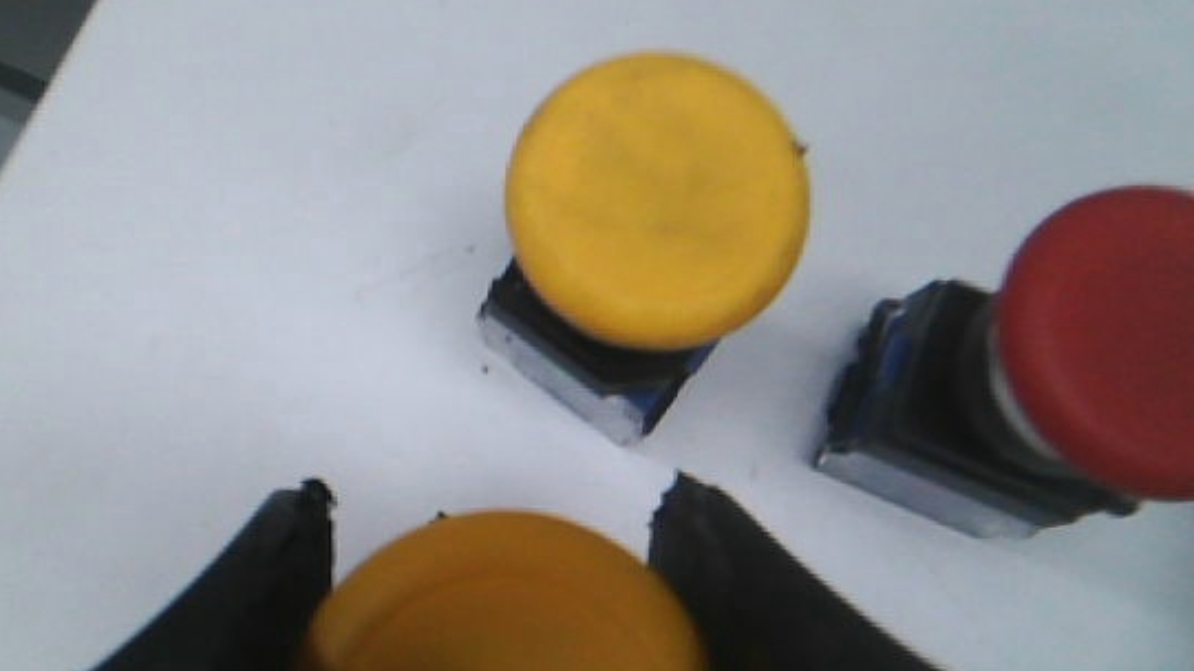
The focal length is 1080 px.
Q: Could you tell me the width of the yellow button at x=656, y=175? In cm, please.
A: 3.8 centimetres
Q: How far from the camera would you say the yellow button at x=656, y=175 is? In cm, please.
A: 13.5 centimetres
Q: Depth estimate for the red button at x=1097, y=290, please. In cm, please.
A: 13.2 centimetres
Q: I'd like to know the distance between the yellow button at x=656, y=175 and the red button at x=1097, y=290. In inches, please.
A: 2.2 inches
